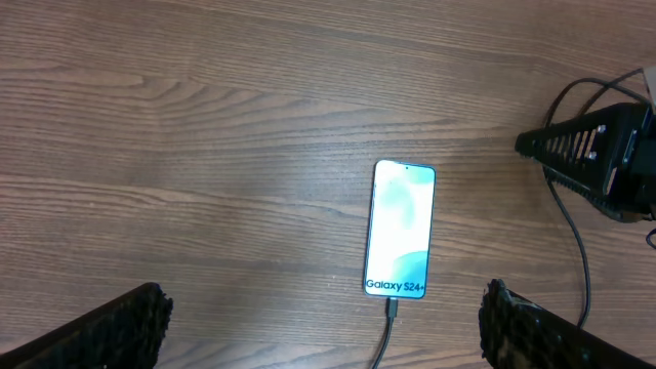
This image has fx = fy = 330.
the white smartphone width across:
7.4cm
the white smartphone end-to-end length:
15.9cm
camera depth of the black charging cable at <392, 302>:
39.1cm
